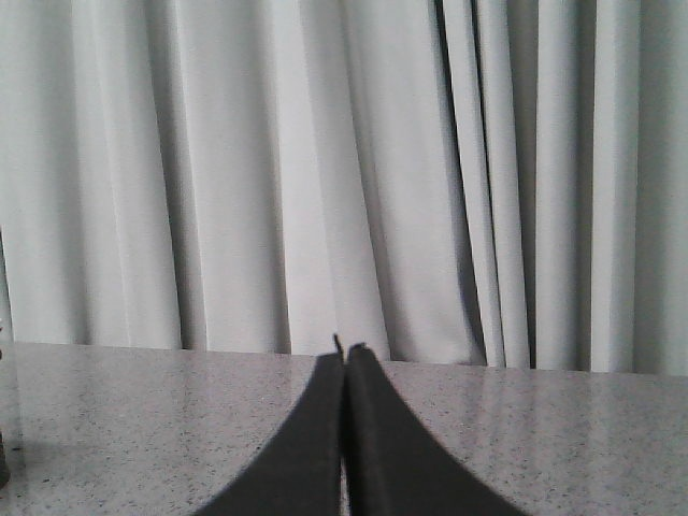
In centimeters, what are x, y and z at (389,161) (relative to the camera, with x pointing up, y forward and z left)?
(10.8, 66.6, -5.3)

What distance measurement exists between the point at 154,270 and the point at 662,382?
2.038ft

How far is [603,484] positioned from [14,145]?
80.5 centimetres

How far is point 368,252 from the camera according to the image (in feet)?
2.186

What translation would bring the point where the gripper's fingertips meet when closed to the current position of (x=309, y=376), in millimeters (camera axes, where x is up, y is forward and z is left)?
(-114, 475, 45)

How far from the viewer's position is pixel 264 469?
2.80 inches

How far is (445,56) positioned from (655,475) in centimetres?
47.2

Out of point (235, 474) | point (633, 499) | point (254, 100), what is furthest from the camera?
point (254, 100)

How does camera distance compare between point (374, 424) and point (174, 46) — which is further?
point (174, 46)

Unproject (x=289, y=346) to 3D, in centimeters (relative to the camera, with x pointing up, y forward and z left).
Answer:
(-13.7, 72.0, 8.0)

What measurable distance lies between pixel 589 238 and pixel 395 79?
0.295 metres

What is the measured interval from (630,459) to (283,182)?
1.554 feet

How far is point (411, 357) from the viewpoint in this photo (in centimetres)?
69.1

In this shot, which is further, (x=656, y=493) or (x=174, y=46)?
(x=174, y=46)

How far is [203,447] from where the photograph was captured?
0.436 m

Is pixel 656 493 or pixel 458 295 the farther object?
pixel 458 295

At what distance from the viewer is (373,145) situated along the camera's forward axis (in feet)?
2.204

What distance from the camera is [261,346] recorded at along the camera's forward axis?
708mm

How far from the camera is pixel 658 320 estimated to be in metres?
0.591

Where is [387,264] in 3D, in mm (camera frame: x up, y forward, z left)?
(-24, 684, -51)

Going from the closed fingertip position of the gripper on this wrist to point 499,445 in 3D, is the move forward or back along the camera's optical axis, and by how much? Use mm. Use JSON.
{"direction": "forward", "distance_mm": 307}

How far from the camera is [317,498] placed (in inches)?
2.50

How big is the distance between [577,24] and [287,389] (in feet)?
1.649

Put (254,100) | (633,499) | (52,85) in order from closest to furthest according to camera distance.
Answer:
1. (633,499)
2. (254,100)
3. (52,85)

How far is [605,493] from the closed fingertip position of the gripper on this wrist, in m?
0.322

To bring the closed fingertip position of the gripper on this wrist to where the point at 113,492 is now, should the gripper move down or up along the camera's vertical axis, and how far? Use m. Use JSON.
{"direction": "down", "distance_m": 0.142}

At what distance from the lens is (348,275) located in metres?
0.661
